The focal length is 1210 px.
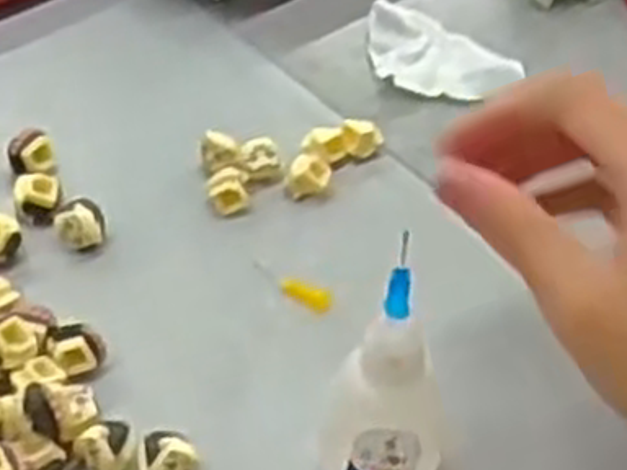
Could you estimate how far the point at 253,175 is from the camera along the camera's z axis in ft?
1.46

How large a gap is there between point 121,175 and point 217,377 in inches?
4.04

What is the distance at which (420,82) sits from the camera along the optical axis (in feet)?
1.60

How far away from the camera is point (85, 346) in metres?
0.38

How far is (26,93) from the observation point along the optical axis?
476mm

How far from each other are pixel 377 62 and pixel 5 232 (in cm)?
16.9

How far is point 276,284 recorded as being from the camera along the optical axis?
41.7 centimetres

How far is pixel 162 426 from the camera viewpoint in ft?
1.21

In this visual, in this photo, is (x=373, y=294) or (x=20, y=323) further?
(x=373, y=294)

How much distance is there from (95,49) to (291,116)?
8.7cm

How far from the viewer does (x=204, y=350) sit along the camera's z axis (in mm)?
390

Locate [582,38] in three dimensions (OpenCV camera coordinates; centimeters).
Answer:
(12.0, -8.8, 53.4)

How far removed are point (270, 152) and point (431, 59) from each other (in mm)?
94

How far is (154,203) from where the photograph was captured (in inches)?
17.34

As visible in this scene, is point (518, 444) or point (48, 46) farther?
point (48, 46)

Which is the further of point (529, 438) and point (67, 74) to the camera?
point (67, 74)

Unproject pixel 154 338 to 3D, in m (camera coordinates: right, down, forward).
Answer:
(-0.051, 0.033, 0.394)

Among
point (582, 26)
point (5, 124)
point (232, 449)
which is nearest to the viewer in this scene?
point (232, 449)

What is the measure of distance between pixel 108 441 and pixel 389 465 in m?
0.08

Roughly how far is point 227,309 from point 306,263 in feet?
0.11

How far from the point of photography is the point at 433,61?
0.50 metres

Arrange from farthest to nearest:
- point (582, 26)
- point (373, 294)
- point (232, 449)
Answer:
point (582, 26) → point (373, 294) → point (232, 449)

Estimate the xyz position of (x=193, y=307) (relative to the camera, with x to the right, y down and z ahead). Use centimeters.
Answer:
(-4.0, 2.4, 40.7)
